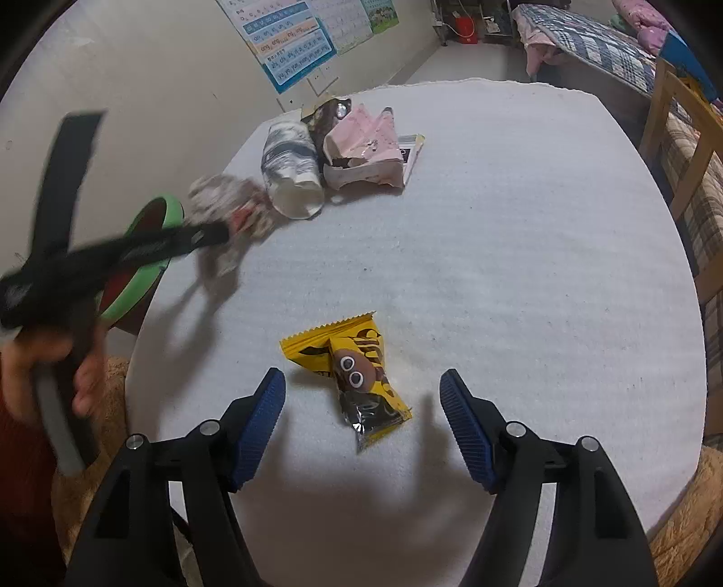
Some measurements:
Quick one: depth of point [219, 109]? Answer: roughly 0.528 metres
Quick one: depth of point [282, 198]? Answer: roughly 0.218 metres
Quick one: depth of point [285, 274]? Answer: roughly 0.214 metres
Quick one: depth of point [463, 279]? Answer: roughly 0.160 metres
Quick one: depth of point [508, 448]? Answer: roughly 0.067 metres
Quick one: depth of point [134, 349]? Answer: roughly 0.263 metres
